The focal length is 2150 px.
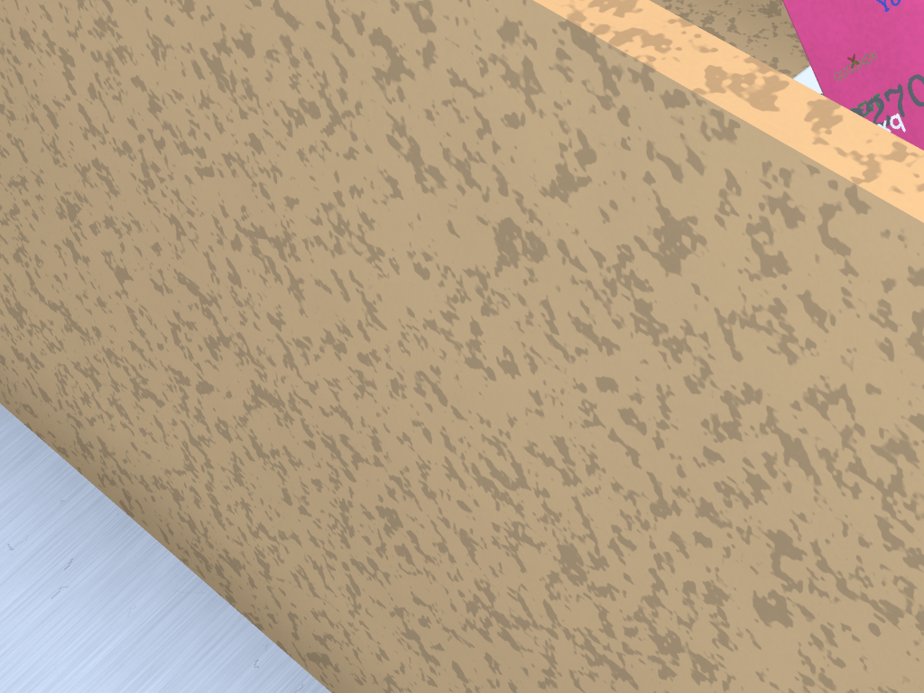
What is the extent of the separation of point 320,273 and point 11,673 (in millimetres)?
161

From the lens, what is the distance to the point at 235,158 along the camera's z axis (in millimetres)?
365

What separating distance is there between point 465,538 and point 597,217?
101 mm

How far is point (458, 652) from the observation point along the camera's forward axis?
0.41 meters

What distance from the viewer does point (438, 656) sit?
415 millimetres

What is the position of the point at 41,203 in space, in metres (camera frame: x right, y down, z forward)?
(-0.087, -0.030, 0.444)

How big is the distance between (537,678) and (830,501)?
0.11 meters

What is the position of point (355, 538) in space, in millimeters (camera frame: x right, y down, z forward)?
(-21, 37, 414)

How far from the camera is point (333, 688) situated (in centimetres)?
46.8

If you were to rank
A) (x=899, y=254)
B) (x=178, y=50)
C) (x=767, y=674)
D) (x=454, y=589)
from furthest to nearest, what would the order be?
(x=454, y=589) → (x=178, y=50) → (x=767, y=674) → (x=899, y=254)

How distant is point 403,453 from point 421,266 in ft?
0.17

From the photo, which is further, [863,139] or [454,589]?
[454,589]

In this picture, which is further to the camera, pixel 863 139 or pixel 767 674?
pixel 767 674

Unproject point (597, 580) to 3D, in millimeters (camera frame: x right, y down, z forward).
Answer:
(22, 38, 349)

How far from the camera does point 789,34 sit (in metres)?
0.62

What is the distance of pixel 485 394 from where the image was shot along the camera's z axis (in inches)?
13.54

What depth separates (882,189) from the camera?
0.813 feet

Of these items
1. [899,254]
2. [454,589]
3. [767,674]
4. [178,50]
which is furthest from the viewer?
[454,589]

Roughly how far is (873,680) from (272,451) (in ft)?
0.51

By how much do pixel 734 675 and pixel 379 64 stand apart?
0.11 metres

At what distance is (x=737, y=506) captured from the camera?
0.30 metres

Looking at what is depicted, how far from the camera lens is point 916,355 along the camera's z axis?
0.26 m
